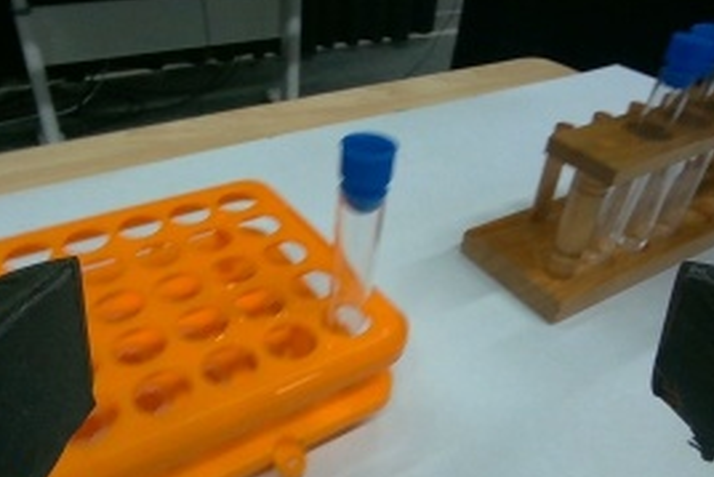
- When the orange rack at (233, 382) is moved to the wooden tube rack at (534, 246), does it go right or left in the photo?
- Right.
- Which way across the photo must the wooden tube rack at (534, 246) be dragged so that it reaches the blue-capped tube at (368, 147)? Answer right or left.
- Left.
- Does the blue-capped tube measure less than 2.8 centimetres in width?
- Yes.
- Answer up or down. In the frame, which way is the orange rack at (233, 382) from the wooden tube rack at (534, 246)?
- Down.
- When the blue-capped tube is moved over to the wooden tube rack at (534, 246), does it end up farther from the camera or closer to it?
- Farther.
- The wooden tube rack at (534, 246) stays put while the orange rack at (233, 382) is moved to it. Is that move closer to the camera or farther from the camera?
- Farther.
